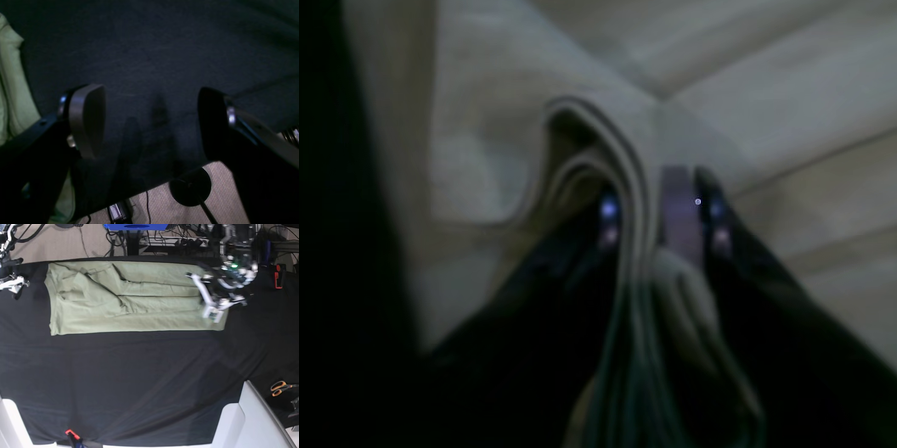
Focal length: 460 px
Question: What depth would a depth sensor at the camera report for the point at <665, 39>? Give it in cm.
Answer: The point at <665, 39> sits about 14.2 centimeters away.

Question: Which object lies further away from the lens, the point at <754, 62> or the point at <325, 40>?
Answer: Probably the point at <325, 40>.

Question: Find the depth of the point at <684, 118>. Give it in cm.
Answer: Roughly 14.1 centimeters from the viewpoint.

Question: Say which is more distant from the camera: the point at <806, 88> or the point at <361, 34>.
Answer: the point at <361, 34>

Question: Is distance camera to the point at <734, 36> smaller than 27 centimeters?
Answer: Yep

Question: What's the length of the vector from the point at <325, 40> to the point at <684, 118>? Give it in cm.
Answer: About 14.1 centimeters apart.

